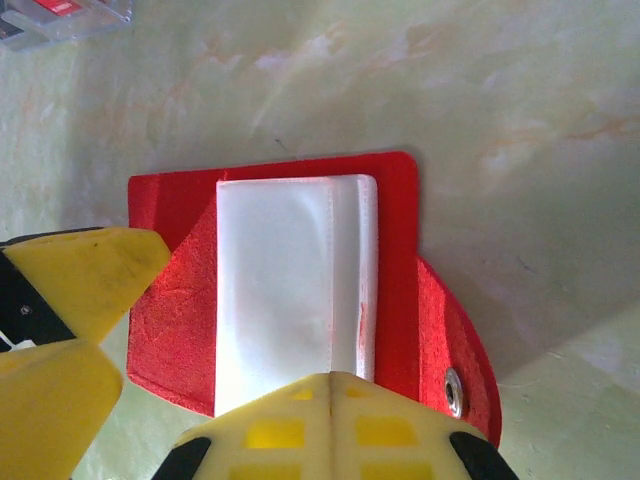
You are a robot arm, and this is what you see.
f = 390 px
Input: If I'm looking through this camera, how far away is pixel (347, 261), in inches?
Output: 4.7 in
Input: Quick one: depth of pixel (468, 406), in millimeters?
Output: 101 mm
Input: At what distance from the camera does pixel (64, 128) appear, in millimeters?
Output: 268 mm
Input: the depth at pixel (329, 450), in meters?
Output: 0.060 m
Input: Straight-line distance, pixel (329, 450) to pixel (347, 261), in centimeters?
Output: 6.5 cm
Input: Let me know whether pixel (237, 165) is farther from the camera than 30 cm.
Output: no
